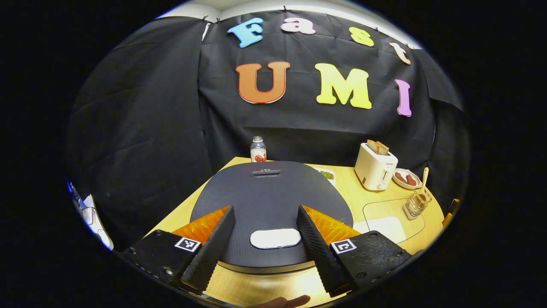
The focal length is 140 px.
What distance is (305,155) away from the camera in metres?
0.787

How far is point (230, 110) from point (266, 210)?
0.734 m

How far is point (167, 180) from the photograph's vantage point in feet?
1.985

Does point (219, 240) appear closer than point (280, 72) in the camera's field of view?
Yes

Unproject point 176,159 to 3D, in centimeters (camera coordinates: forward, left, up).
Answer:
(64.9, 56.0, -2.6)

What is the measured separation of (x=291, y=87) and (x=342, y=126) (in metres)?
0.374

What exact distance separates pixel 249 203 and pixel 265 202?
0.020 meters

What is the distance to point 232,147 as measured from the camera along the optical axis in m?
0.851

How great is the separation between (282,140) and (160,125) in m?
0.699

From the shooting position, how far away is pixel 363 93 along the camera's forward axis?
1.910ft

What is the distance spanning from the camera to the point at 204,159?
2.713 feet

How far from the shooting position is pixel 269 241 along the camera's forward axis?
0.345 ft

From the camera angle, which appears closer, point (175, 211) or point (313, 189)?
point (313, 189)

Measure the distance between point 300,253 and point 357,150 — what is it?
0.803 m

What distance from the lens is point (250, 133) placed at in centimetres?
77.6

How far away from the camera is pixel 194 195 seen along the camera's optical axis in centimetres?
42.6

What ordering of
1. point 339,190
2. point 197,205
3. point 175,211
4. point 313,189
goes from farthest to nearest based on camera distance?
point 339,190 > point 175,211 > point 313,189 > point 197,205

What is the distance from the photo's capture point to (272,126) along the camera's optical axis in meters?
0.745

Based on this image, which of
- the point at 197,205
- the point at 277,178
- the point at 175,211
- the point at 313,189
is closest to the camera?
the point at 197,205

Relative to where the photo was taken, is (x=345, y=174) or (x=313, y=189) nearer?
(x=313, y=189)

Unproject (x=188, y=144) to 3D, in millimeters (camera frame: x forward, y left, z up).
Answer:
(707, 508, 75)

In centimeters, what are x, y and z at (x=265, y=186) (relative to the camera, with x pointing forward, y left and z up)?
(19.7, 1.1, -5.3)

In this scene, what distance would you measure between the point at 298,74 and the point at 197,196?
81.7 centimetres
